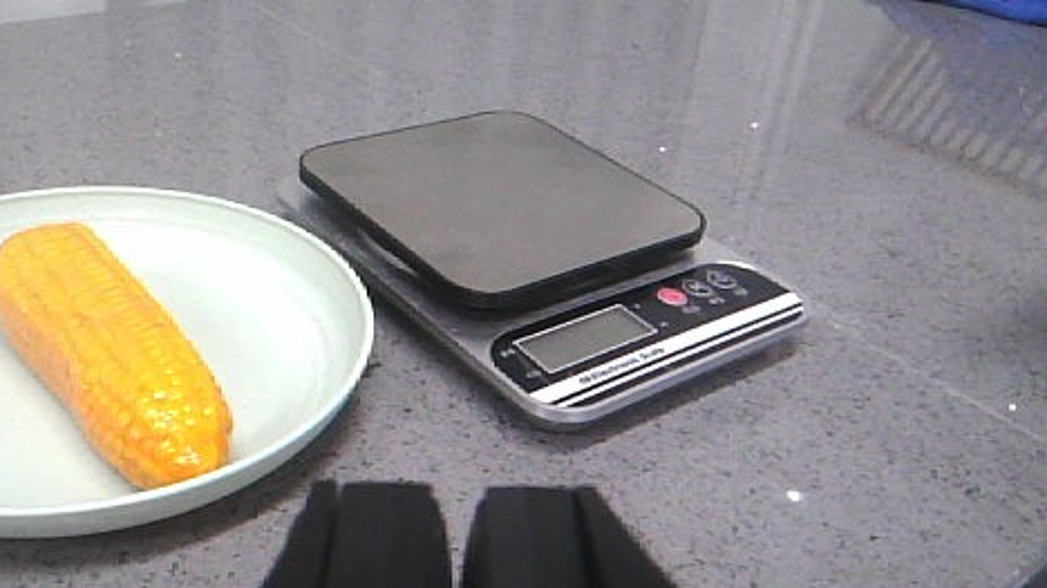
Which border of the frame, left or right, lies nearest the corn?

left

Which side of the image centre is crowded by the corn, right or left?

left

